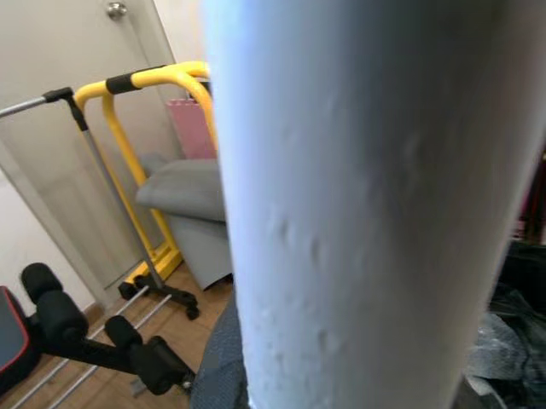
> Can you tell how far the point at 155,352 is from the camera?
854 millimetres
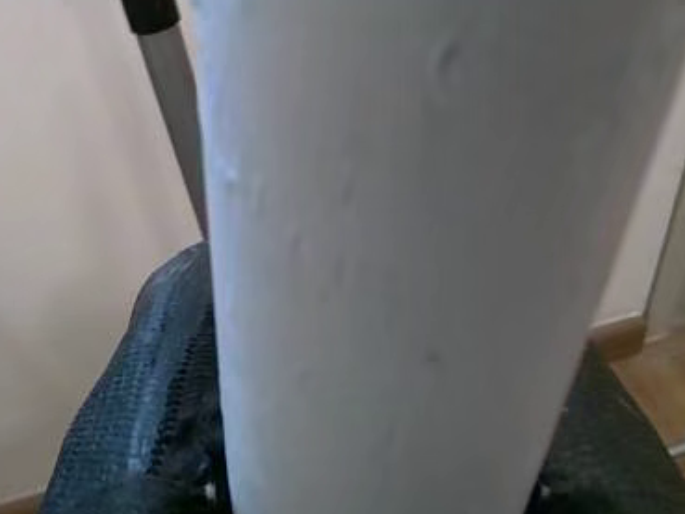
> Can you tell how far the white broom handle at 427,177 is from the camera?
51 millimetres
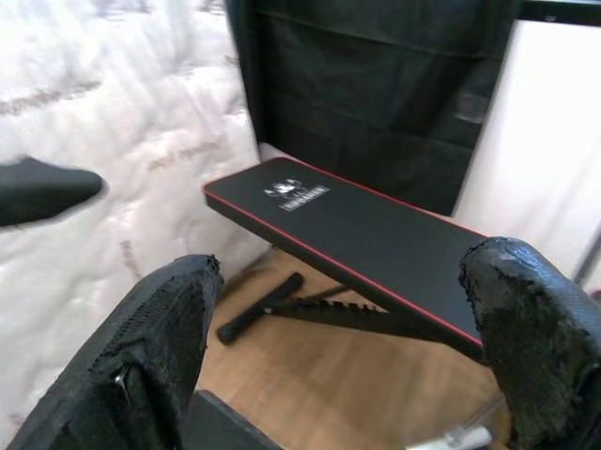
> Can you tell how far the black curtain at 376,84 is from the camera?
890 millimetres
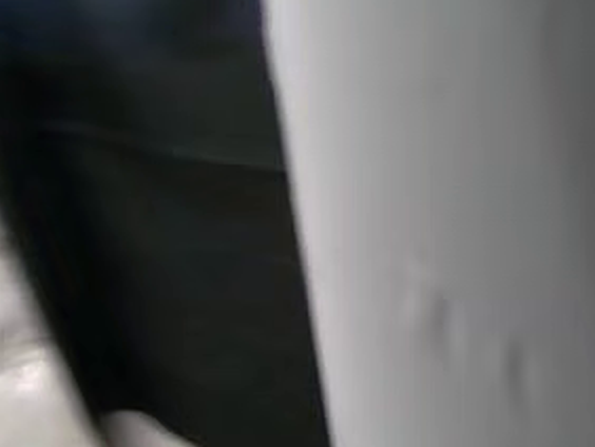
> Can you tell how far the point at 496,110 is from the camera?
60 millimetres
